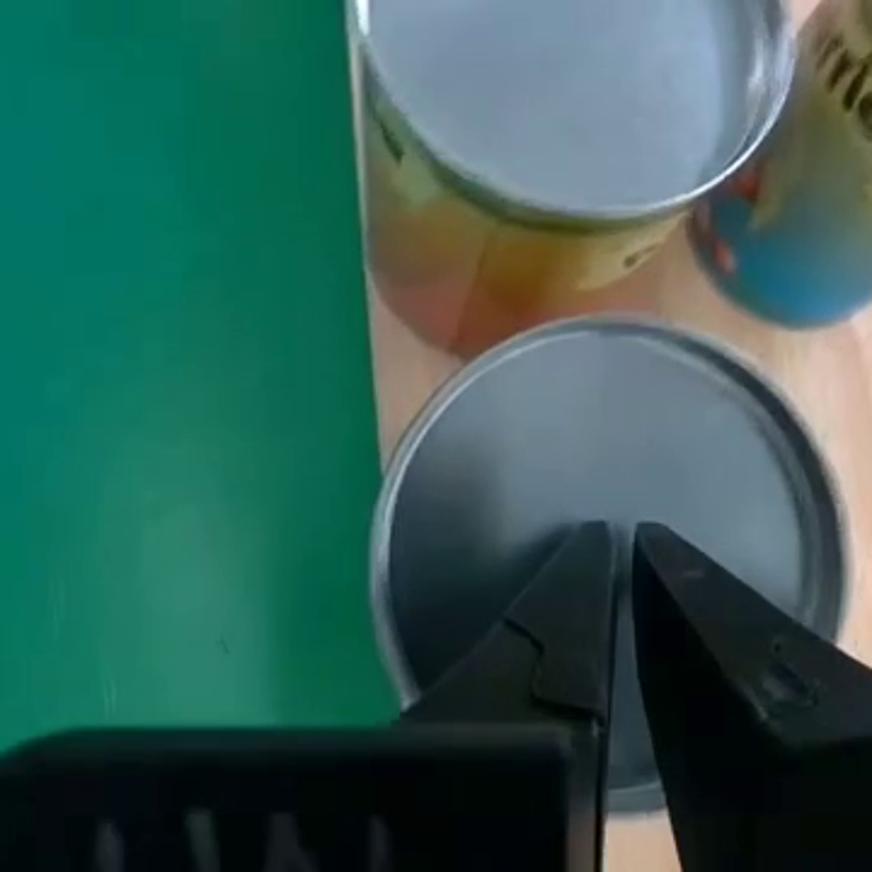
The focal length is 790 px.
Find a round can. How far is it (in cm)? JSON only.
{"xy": [604, 422], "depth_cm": 11.0}
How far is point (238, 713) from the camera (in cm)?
22.8
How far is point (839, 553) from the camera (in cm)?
11.5
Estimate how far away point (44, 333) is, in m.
0.231
